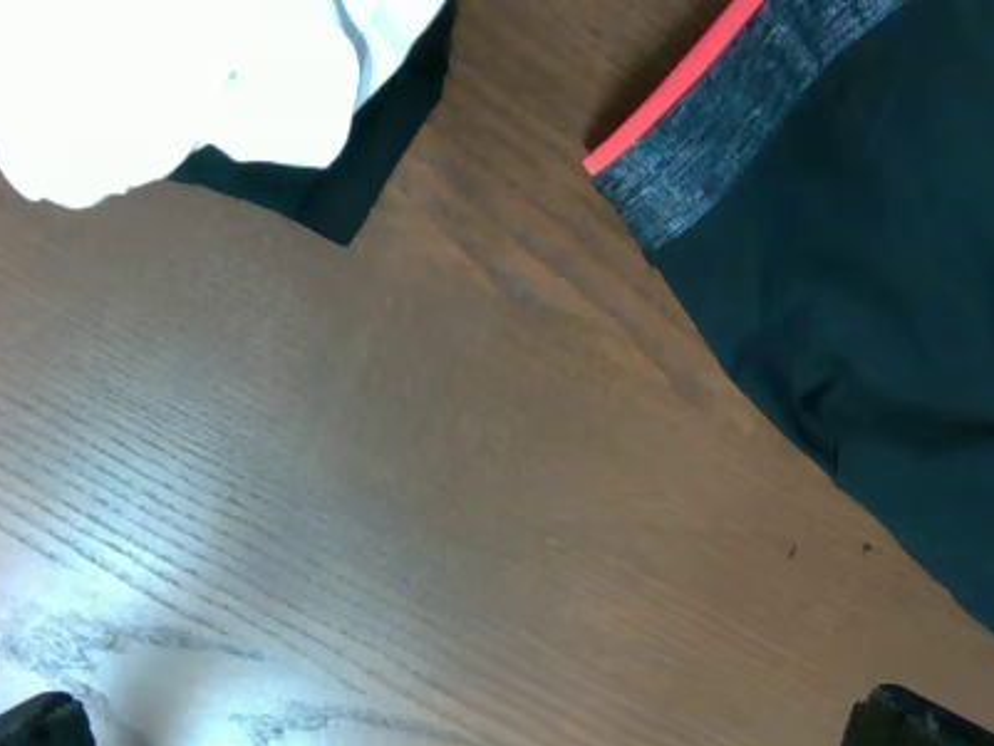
### Is the end effector offset to the left relative to the dark cloth at (938, 261)? Return a boolean.
True

### In this wrist-camera shot, is the white garment at (105, 85) to the right or the left of the dark cloth at (938, 261)?
Left.

### Moving 0.5 m along the pointing direction, do the gripper's fingertips undershoot the dark cloth at (938, 261)? Return a boolean.
False

### Looking from the dark cloth at (938, 261) in the image, is the white garment at (105, 85) up or down?
Up.

